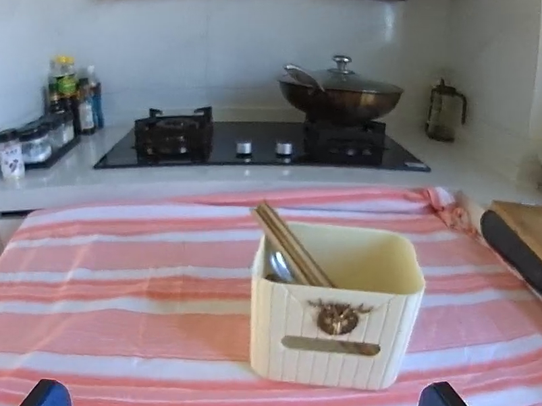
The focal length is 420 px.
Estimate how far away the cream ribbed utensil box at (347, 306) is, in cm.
38.5
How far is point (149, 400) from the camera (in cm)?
39.4
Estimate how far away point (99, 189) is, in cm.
76.5
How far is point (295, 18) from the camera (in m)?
1.097
